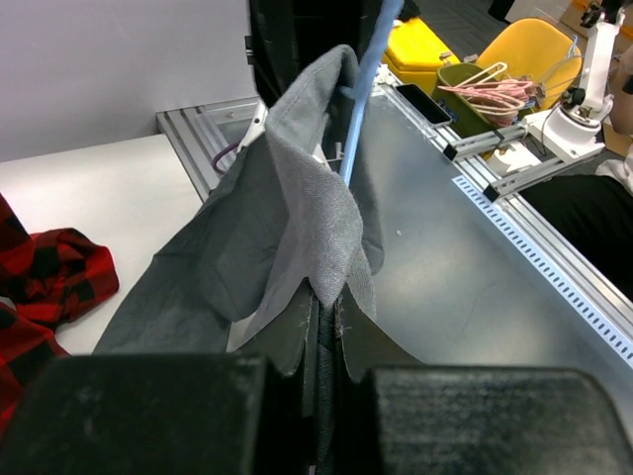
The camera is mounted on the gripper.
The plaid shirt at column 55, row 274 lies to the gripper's left.
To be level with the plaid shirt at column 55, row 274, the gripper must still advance 176 millimeters.
